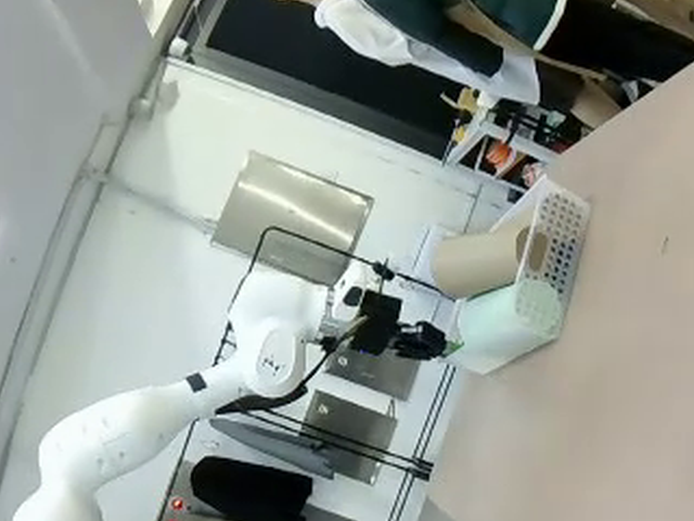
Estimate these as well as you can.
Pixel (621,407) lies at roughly 0.678 m from the camera.
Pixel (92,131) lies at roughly 4.138 m from the camera.
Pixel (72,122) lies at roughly 3.842 m from the camera.
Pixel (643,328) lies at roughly 0.692 m from the camera.
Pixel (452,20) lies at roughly 2.260 m from the camera.
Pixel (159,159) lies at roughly 4.559 m from the camera.
